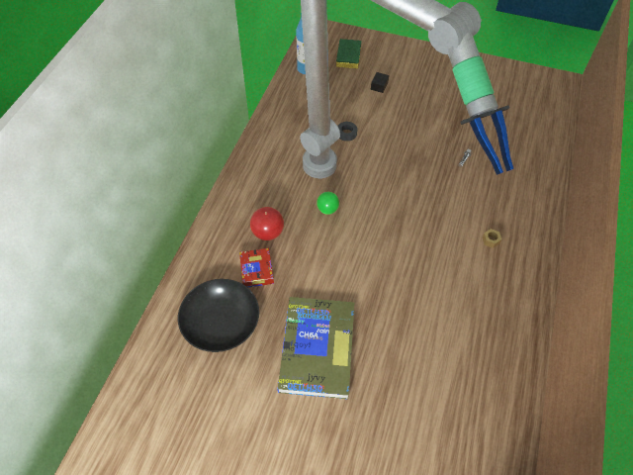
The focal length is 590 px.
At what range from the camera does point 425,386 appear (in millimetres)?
1259

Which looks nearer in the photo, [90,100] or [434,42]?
[434,42]

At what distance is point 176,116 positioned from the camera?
183.5 centimetres

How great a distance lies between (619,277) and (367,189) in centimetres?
123.8

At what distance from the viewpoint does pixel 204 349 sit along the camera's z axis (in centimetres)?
125.8

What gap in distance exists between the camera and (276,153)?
63.83 inches

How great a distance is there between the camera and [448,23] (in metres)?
1.093

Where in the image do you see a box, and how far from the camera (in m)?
(256,267), 1.388 m

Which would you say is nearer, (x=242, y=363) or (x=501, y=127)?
(x=501, y=127)

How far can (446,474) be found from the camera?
1160mm

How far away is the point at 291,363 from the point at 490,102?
25.98 inches

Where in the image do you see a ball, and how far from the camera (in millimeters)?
(327, 203), 1465 millimeters

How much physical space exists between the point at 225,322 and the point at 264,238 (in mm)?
224

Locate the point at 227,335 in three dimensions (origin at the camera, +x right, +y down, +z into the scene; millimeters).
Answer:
(-196, 218, 1315)

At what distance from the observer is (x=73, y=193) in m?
1.423

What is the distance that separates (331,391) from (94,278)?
2.556 ft

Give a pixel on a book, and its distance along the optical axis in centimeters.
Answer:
[316,348], 127.9 centimeters

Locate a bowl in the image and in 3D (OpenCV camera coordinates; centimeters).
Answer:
(218, 315), at (-22.3, 17.6, 134.4)

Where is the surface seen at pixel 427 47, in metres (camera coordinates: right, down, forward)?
(0.352, -0.602, 1.876)

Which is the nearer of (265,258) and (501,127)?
(501,127)

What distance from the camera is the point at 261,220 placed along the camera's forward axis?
1.407 m
